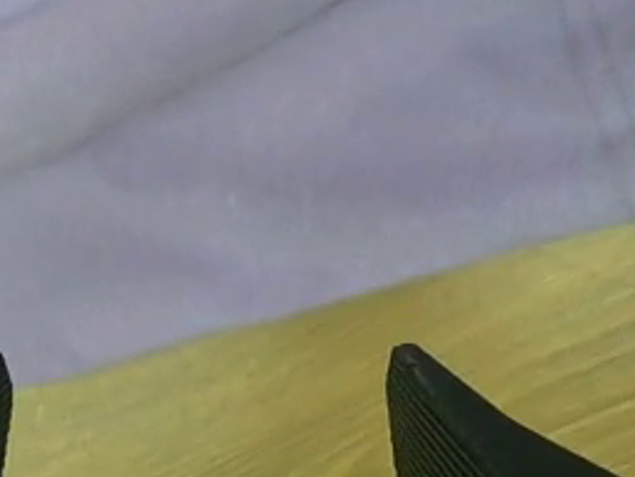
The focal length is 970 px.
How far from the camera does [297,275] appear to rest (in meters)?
0.25

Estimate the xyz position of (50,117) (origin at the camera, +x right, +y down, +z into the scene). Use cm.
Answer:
(-6.7, -3.0, 24.0)

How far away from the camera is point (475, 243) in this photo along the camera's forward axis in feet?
0.80

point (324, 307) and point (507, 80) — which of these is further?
point (324, 307)

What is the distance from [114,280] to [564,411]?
0.404ft

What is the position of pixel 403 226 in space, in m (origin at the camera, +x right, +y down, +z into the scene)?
(0.021, -0.003, 0.244)

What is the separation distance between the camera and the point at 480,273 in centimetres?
25.2

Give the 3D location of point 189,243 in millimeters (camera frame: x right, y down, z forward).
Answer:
(-33, 1, 247)

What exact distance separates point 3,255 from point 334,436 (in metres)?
0.10

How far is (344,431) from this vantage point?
0.27 meters

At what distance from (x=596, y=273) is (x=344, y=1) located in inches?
3.67

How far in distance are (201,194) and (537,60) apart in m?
0.09

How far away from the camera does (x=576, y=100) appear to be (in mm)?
232

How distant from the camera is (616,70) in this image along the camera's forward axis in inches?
9.07

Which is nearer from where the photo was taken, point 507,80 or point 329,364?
point 507,80

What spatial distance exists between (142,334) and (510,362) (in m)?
0.10

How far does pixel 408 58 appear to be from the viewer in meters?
0.23

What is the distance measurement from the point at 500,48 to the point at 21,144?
12.1 centimetres

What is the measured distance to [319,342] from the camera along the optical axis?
258mm

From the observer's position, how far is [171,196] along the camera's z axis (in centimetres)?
24.4
